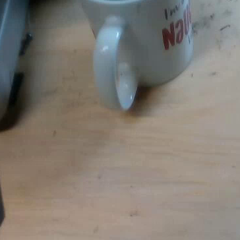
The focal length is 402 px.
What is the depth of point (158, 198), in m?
0.28
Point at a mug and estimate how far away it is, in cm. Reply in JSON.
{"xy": [142, 9], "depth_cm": 27.0}
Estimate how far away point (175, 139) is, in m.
0.31
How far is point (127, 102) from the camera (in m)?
0.30
